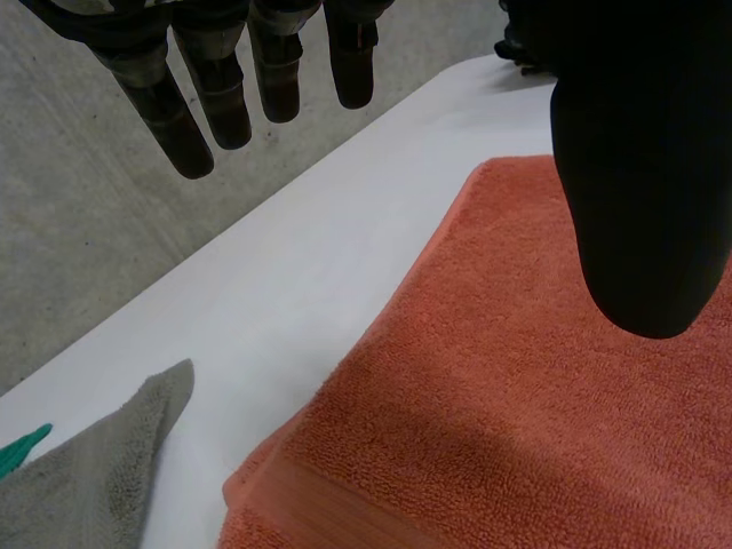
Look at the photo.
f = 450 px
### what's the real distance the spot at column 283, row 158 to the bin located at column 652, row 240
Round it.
No bin in this image.

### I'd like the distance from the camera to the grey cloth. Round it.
0.30 meters.

